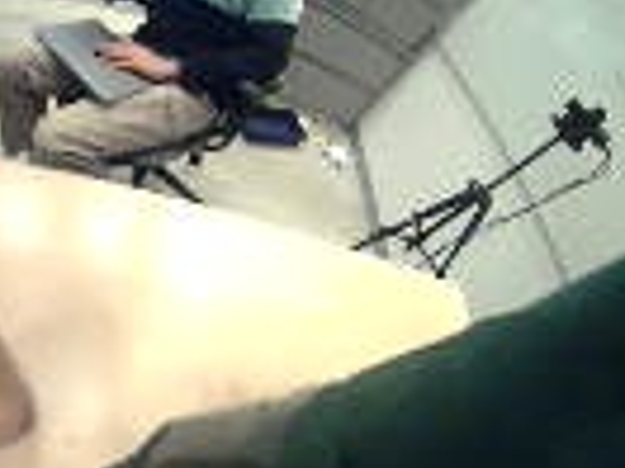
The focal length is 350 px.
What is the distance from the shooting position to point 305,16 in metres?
1.869

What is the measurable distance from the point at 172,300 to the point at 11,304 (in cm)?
20.5

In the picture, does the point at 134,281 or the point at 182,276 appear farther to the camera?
the point at 182,276

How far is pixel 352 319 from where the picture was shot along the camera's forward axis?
0.624 meters

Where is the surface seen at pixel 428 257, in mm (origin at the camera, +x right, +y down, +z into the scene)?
(365, 66, 1094)

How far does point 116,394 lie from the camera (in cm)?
34.1

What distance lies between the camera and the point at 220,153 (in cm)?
172.4

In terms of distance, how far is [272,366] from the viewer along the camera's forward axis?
478 millimetres

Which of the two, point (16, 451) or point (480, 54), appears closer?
point (16, 451)

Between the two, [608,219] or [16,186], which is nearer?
[16,186]

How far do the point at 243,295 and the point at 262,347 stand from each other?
0.280 feet

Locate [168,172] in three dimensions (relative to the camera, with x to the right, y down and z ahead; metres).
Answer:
(-0.519, -0.240, 1.255)

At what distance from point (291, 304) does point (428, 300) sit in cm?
39.3

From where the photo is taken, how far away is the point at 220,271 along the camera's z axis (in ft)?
1.710

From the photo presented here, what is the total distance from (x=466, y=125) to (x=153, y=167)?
4.625ft

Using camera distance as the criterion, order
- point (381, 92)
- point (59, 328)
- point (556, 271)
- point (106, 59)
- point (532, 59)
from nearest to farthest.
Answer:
point (59, 328)
point (106, 59)
point (556, 271)
point (532, 59)
point (381, 92)

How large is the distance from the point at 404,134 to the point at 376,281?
1548 mm

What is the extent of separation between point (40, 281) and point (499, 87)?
6.075 ft

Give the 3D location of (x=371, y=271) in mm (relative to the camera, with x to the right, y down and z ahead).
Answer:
(124, 76, 732)

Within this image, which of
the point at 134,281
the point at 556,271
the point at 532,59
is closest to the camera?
the point at 134,281

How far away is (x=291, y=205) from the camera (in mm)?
1790

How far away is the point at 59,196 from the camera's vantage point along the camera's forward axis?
0.441m

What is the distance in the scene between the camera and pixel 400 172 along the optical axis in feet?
6.594
